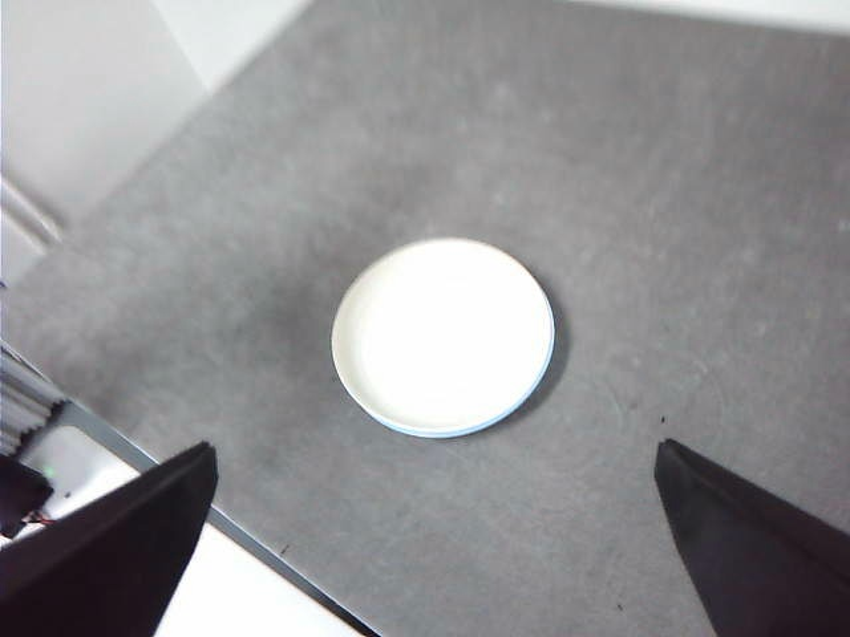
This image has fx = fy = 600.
**Estimate the distance between the fingertips and the white plate near (x=444, y=335).**
About 444 millimeters.

